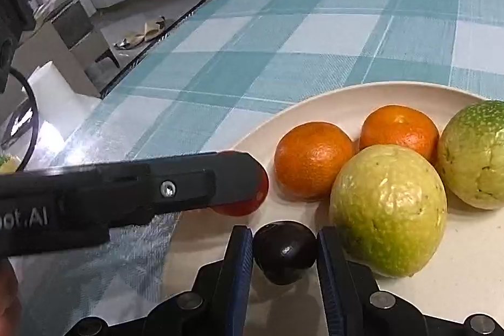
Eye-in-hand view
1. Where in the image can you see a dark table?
I can't spot any dark table.
